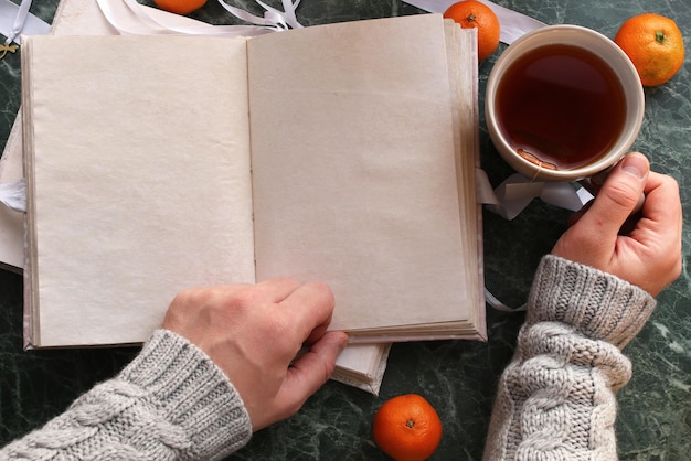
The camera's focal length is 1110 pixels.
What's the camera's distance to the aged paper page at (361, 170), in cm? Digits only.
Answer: 71.6
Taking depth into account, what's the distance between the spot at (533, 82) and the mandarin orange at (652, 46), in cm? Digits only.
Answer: 9.3
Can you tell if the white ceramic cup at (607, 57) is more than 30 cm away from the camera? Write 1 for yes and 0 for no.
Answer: 1
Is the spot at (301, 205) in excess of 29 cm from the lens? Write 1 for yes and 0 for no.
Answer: 1
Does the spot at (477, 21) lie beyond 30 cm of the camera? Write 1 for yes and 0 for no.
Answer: 1
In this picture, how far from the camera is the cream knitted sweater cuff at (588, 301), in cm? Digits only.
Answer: 68.2
